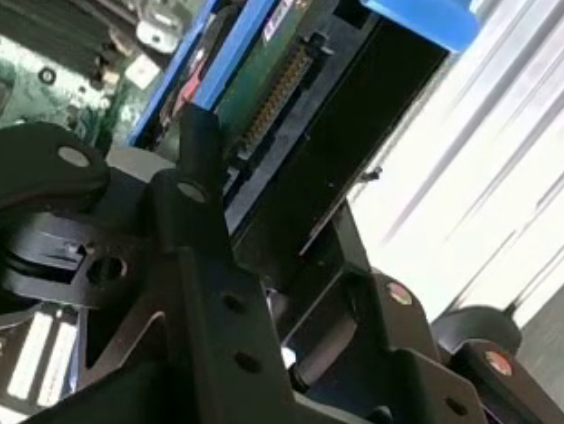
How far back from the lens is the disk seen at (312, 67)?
about 131 mm
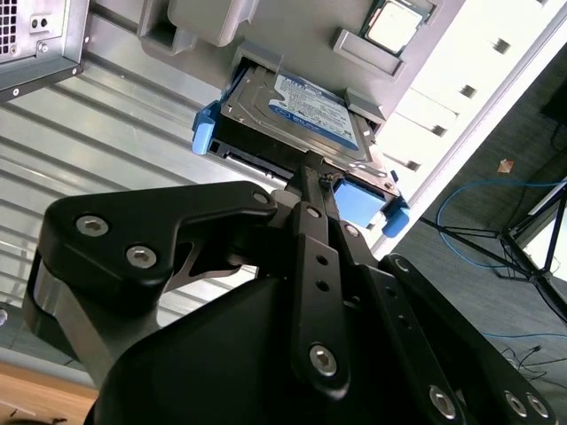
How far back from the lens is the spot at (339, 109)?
about 258 mm
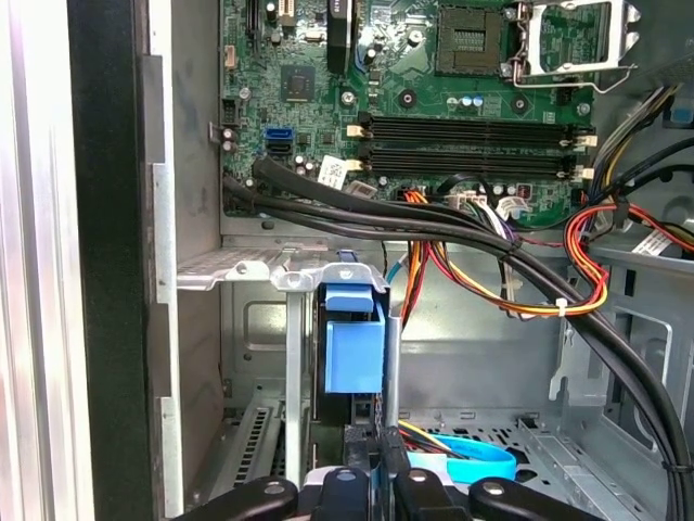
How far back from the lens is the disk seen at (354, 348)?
about 155 mm
